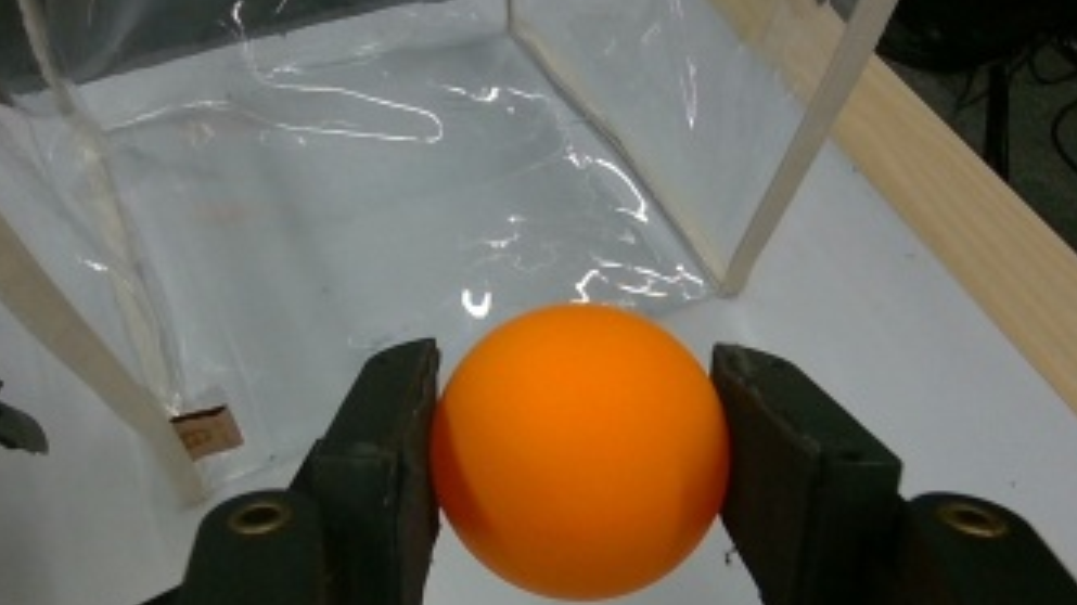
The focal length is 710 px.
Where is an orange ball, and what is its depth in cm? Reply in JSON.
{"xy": [577, 450], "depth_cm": 8.1}
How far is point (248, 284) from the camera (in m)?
0.310
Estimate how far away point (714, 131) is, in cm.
37.2
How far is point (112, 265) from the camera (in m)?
0.305
